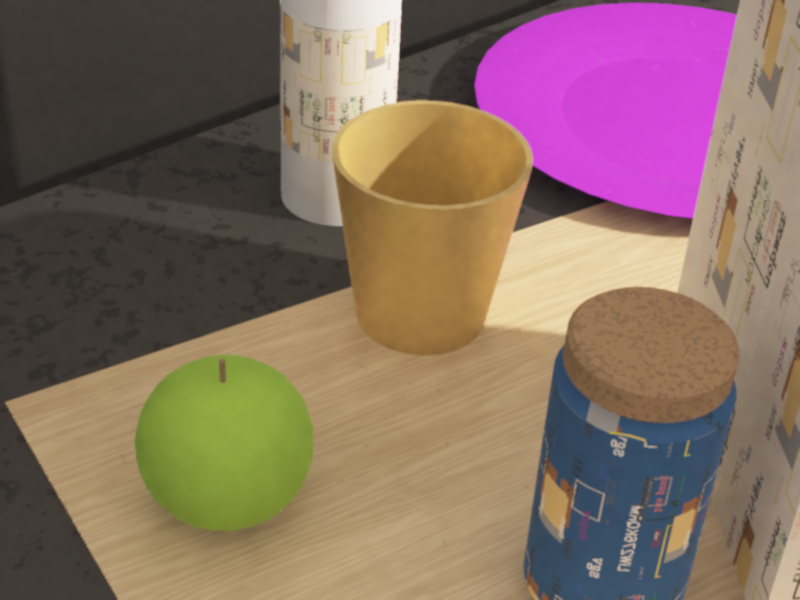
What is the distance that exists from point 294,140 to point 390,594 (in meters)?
0.268

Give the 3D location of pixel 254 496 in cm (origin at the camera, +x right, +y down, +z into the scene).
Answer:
(-5.6, 7.5, 54.2)

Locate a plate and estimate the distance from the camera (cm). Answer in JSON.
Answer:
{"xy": [615, 97], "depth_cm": 86.1}

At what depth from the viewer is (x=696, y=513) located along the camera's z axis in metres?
0.505

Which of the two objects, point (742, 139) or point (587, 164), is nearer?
point (742, 139)

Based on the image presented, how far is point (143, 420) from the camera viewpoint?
55.3cm

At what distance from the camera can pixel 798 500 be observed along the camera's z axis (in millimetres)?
502

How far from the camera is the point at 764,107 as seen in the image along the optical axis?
0.532 m

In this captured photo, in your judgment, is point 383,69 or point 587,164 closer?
point 383,69

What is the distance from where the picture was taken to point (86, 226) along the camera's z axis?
739 mm

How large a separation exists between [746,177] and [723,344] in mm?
98

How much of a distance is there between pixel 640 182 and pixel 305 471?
1.001ft

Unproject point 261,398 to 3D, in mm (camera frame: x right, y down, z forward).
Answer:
(-54, 38, 546)

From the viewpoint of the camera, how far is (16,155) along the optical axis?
2.820 ft

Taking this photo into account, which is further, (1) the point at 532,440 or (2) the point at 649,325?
(1) the point at 532,440

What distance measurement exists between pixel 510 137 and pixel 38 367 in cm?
24.2

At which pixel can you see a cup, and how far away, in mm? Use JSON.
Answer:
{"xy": [422, 248], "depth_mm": 617}

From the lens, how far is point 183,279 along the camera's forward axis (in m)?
0.707

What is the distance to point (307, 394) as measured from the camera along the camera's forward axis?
64.3cm
